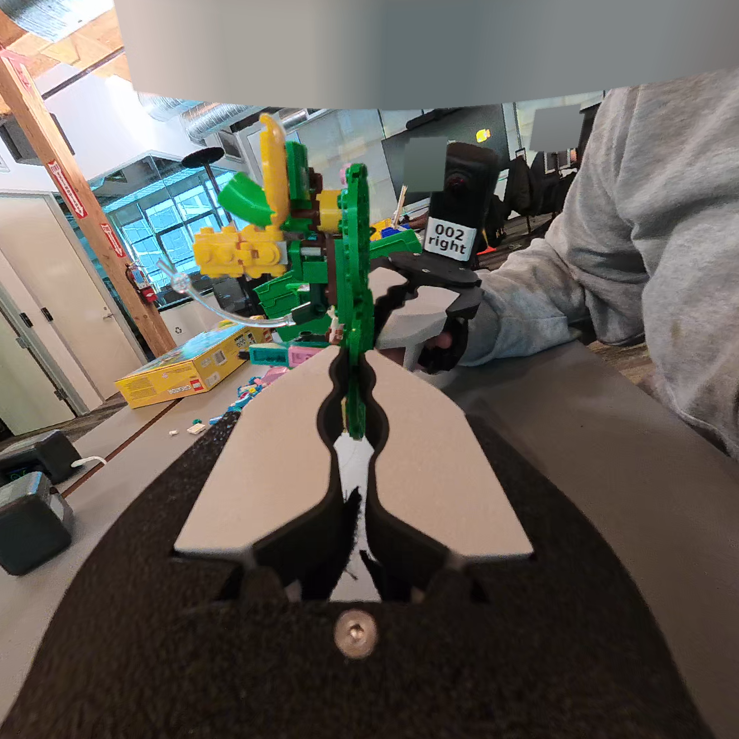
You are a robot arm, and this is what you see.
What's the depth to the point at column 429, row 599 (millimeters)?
Approx. 56 millimeters.
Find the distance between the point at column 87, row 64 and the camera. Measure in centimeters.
Approx. 363.2 centimeters.
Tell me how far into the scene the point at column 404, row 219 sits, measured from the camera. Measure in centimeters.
Approx. 329.6 centimeters.
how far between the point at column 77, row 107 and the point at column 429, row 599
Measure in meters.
Approx. 5.893 meters.
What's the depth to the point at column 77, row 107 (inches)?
Approx. 156.4 inches.
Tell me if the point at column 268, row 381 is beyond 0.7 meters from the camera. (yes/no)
No.
